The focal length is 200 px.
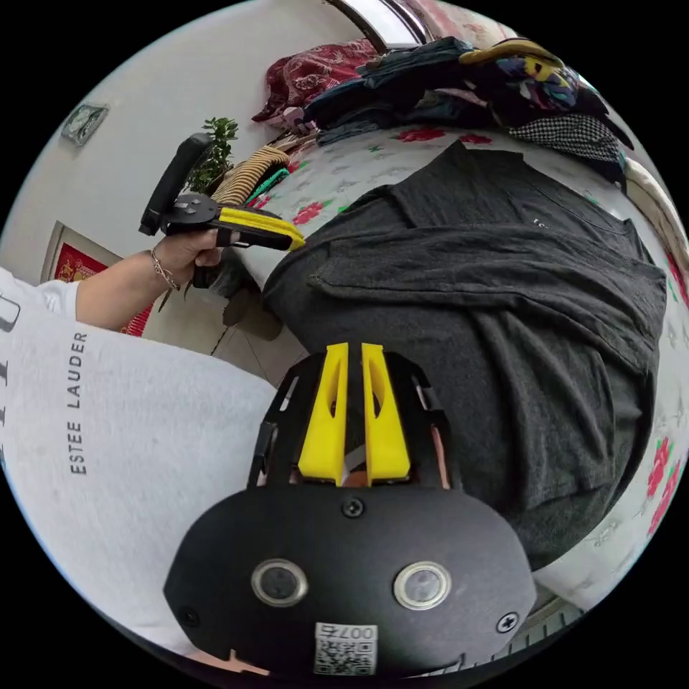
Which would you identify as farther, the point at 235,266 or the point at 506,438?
the point at 235,266

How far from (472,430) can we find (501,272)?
16.4cm

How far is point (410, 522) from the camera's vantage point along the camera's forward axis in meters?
0.04

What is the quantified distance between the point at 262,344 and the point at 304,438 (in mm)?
1755

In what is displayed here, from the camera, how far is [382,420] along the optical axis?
0.07 m

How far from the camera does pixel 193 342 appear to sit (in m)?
1.65

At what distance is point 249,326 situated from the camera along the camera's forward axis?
1374mm

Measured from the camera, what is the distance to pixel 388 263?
23.5 centimetres

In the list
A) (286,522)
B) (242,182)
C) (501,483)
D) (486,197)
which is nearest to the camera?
(286,522)

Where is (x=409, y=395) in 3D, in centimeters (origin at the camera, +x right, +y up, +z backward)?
(2.7, -1.9, -8.4)

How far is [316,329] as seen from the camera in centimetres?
27.2

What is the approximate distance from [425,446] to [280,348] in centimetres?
160.1

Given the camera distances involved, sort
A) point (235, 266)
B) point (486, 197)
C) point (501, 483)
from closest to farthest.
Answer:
point (501, 483) → point (486, 197) → point (235, 266)

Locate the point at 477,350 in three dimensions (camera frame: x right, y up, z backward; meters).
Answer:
(0.120, 0.001, -0.164)

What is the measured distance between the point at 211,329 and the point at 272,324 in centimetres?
80.5

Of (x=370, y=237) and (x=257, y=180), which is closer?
(x=370, y=237)

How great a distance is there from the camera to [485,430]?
0.460ft

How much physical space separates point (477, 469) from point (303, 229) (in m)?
0.49

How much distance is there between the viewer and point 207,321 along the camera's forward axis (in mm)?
1642

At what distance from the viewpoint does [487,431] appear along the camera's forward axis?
0.457ft

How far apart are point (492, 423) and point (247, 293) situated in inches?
60.19

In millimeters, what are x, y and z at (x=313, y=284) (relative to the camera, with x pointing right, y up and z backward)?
(-46, 94, -270)

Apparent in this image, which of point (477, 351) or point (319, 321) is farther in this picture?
point (319, 321)
